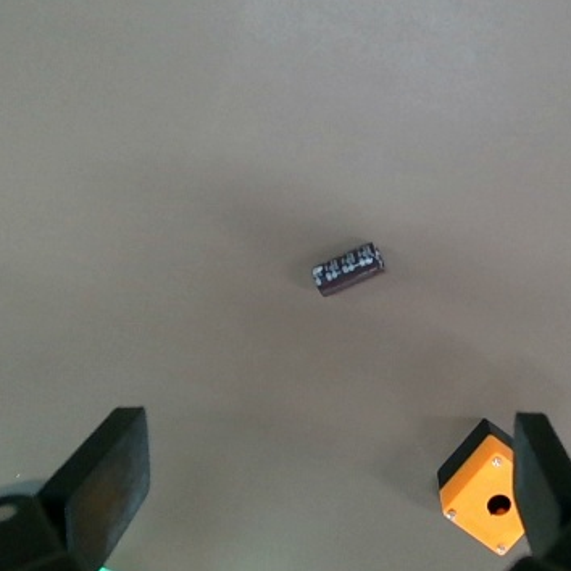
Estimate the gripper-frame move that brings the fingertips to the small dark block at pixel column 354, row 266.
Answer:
7 millimeters to the left, 46 millimeters down and 397 millimeters forward
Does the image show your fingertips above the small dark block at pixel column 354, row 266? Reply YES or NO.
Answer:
NO
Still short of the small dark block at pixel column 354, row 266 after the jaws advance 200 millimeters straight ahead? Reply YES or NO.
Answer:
YES
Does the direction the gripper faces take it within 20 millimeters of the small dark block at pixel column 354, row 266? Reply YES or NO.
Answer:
NO
